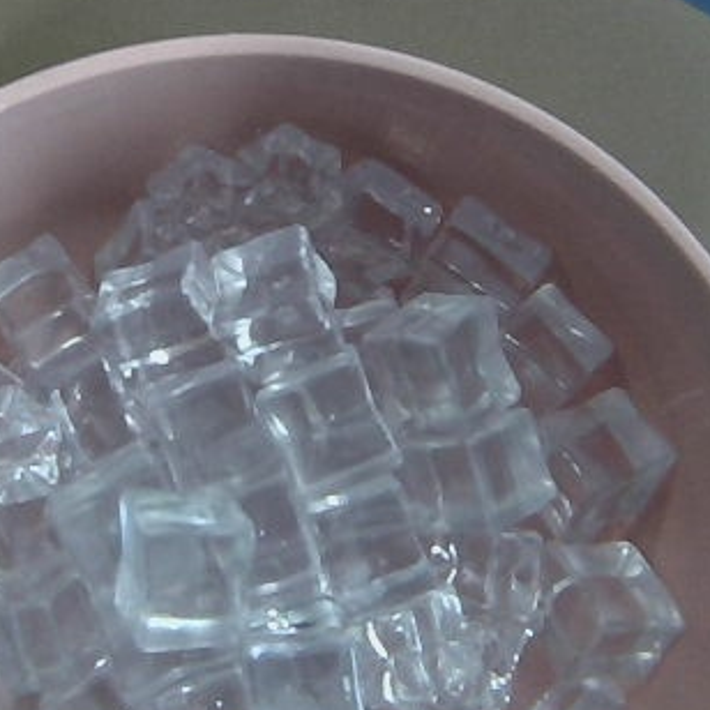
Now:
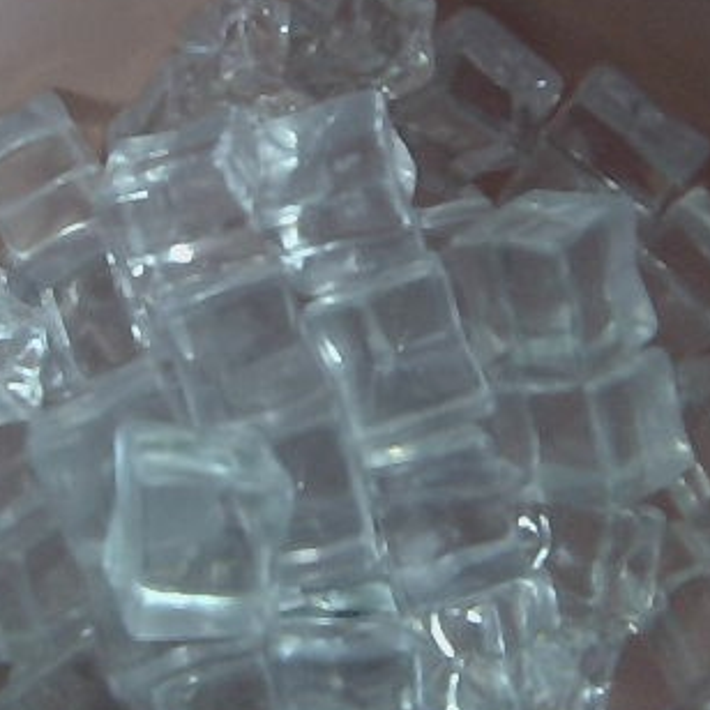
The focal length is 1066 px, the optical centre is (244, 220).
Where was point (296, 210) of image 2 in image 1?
[246, 322]
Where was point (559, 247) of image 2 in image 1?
[439, 340]
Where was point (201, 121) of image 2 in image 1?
[170, 254]
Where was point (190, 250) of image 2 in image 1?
[166, 354]
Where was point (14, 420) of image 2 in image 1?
[36, 496]
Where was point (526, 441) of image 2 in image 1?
[433, 486]
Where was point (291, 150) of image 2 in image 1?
[240, 274]
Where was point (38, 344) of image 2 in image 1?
[53, 435]
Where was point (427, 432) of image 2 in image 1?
[354, 483]
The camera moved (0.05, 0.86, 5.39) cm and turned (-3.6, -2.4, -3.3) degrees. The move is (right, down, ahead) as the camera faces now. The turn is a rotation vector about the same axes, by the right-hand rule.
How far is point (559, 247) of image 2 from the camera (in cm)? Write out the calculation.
Same point in image 1: (439, 340)
Lens distortion: small
With the camera's turn undone = (439, 340) rotated by (3.6, 2.4, 3.3) degrees = (479, 286)
Parallax in x = 479 - 559 = -80 px
Pixels from centre = 479 - 244 = 235 px
Depth = (focal length * move right - pixels from centre * move ahead) / parallax = (1066 * 0.05 - 235 * 5.39) / (-80) = (53.3 - 1266.65) / (-80) = -1213.35 / (-80) = 15.2 cm
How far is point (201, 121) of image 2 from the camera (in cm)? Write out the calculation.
Same point in image 1: (170, 254)
Lens distortion: small
With the camera's turn undone = (170, 254) rotated by (3.6, 2.4, 3.3) degrees = (215, 184)
Parallax in y = 184 - 121 = 63 px
Pixels from centre = 184 - 220 = -36 px
Depth = (focal length * move down - pixels from centre * move ahead) / parallax = (1066 * 0.86 - (-36) * 5.39) / 63 = (916.76 - (-194.04)) / 63 = 1110.8 / 63 = 17.6 cm
